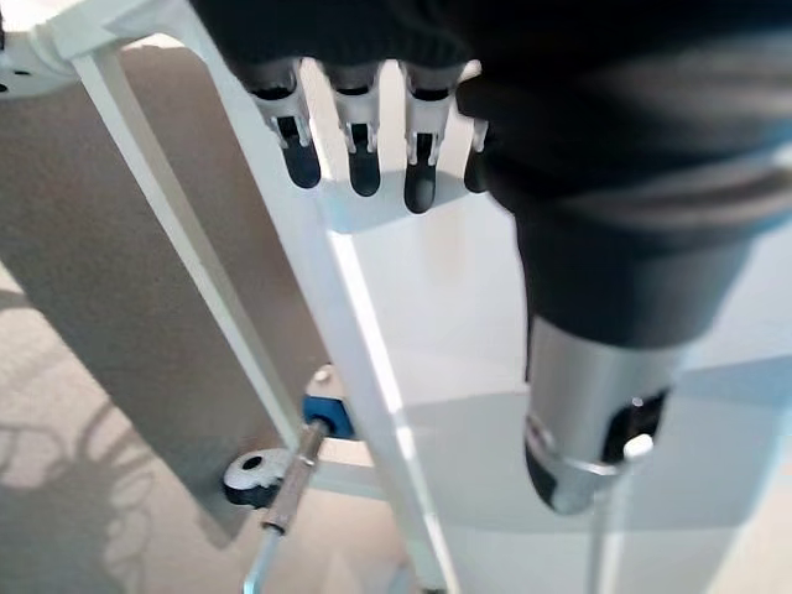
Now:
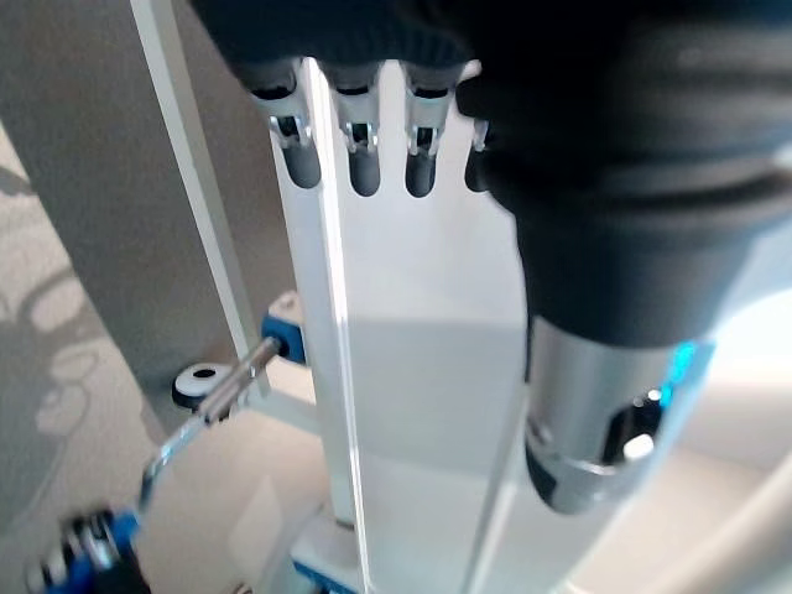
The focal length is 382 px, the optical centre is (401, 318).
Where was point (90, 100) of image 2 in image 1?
[90, 230]
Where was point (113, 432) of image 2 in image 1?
[176, 547]
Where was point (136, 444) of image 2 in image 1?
[200, 552]
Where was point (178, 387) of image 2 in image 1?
[229, 484]
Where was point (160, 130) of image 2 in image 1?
[160, 239]
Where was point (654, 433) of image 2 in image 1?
on the gripper
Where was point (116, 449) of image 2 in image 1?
[183, 564]
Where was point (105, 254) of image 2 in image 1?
[134, 370]
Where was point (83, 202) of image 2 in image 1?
[103, 326]
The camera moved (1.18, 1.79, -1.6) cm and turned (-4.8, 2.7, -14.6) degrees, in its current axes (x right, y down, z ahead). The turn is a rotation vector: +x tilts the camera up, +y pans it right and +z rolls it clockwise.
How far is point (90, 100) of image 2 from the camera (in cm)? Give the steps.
Same point in image 1: (90, 230)
Lens distortion: small
With the camera's turn undone = (90, 230) rotated by (4.8, -2.7, 14.6) degrees = (87, 107)
Disparity in y = 107 - 100 = 7 px, too small to triangulate
Depth ≈ 46.8 cm
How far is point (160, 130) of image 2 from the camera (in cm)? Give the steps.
Same point in image 1: (160, 239)
Lens distortion: small
With the camera's turn undone = (160, 239) rotated by (4.8, -2.7, 14.6) degrees = (161, 138)
Disparity in y = 138 - 130 = 8 px, too small to triangulate
Depth ≈ 54.2 cm
